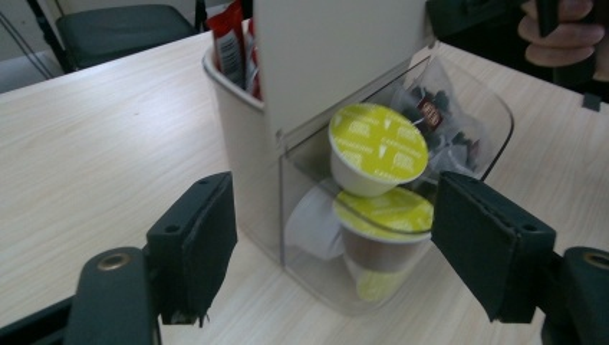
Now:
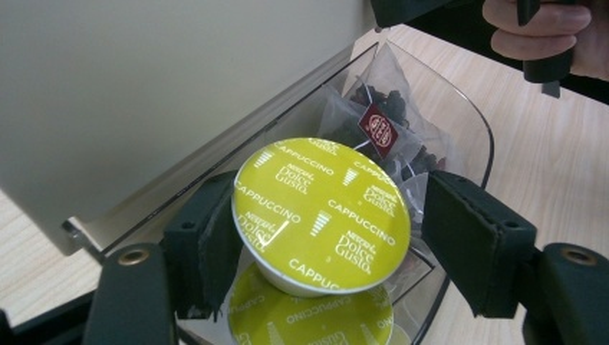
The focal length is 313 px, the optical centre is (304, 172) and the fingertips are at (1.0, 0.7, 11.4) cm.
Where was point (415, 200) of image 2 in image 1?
[455, 158]
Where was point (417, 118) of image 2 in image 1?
[457, 110]
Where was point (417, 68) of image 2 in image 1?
[465, 78]
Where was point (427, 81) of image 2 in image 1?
[474, 89]
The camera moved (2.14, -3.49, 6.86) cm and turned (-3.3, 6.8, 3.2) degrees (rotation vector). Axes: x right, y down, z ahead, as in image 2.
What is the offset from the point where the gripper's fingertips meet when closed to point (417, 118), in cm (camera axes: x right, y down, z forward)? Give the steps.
Match in image 1: (457, 110)
Lens distortion: small
With the camera's turn undone = (457, 110) rotated by (3.3, -6.8, -3.2) degrees = (411, 87)
Shift in y = 87 - 118 = -31 px
Pixels from centre = 87 - 172 = -85 px
Depth = (focal length · move down - pixels from centre · move ahead) / shift = (313 · (-3.49) - (-85) · 6.86) / (-31) = (-1092.37 - (-583.1)) / (-31) = -509.27 / (-31) = 16.4 cm
Right of the camera = (x - centre x) · depth / focal length = (417 - 304) · 16.4 / 313 = 5.9 cm
Down from the camera = (y - centre y) · depth / focal length = (118 - 172) · 16.4 / 313 = -2.8 cm
Offset = (right, down, depth) - fingertips = (5.9, -2.8, 16.4) - (1.0, 0.7, 11.4) = (4.9, -3.5, 5.0) cm
Between the fingers? no
